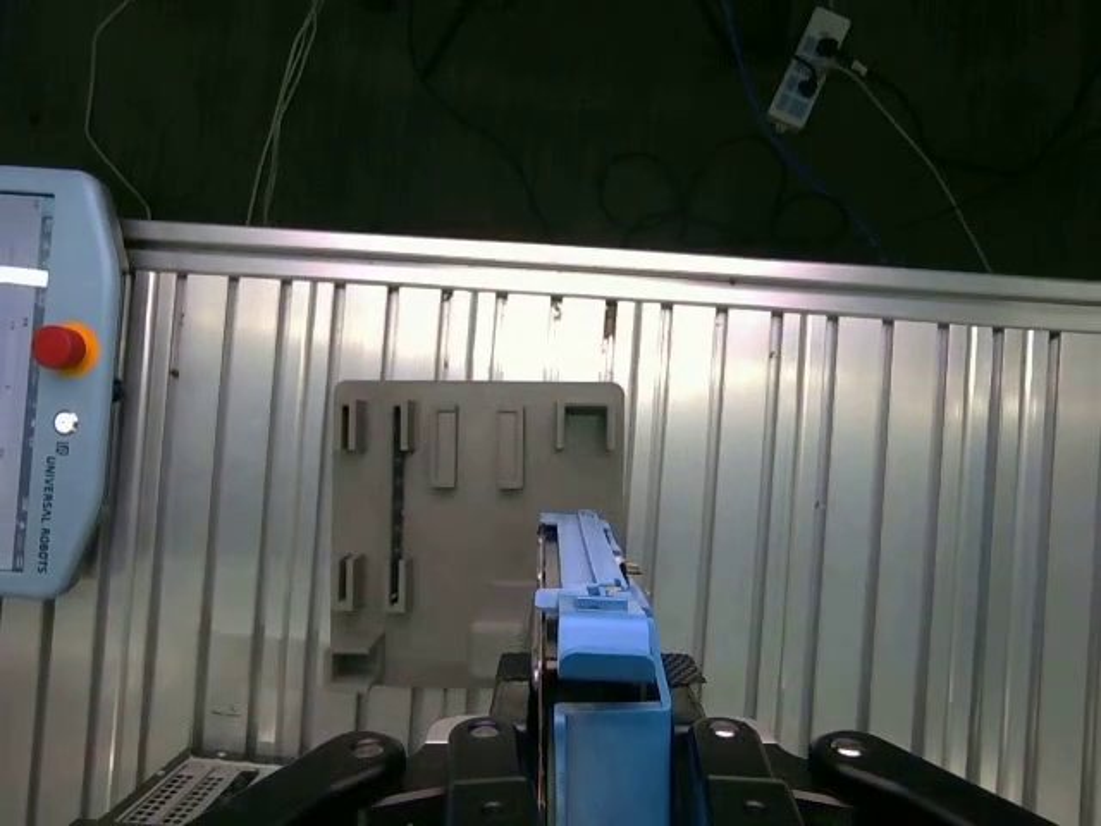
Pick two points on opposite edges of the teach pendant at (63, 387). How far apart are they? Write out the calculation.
Real size ~ 29.0 cm
Opposite edges: (63, 171), (63, 591)
Size in the image = 591 - 171 = 420 px
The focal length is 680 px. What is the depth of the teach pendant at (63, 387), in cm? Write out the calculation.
Depth = focal length * real size / size in the image = 680 * 29.0 / 420 = 47.0 cm
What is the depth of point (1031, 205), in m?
1.322
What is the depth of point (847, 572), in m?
0.486
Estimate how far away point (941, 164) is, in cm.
132.5
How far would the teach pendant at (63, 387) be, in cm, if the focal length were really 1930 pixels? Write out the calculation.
Depth = focal length * real size / size in the image = 1930 * 29.0 / 420 = 133.3 cm
